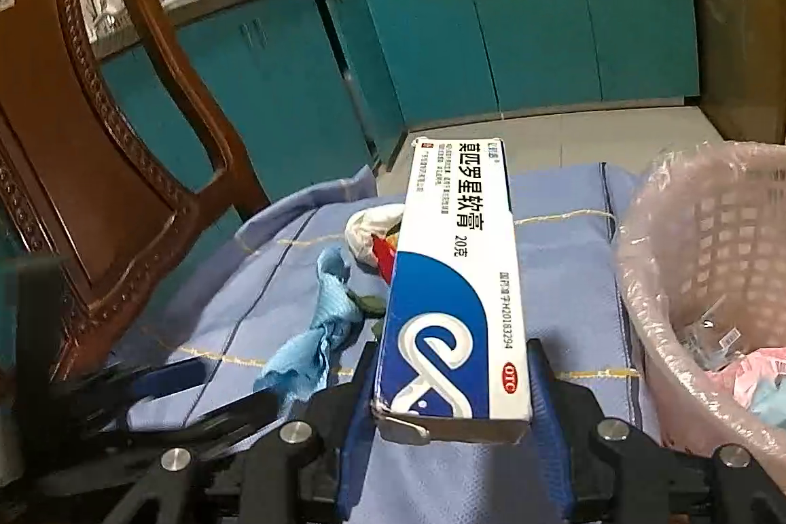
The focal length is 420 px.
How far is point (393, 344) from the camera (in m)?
0.10
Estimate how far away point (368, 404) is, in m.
0.09
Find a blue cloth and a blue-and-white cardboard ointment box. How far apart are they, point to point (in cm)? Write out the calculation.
Blue cloth: at (297, 371), depth ≈ 24.4 cm
Blue-and-white cardboard ointment box: at (452, 377), depth ≈ 9.7 cm
Gap across the image ≈ 11.1 cm
Depth gap = 24.4 - 9.7 = 14.7 cm
Distance = √(gap across the image² + depth gap²) = √(11.1² + 14.7²) = 18.4 cm
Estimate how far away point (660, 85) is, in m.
1.43
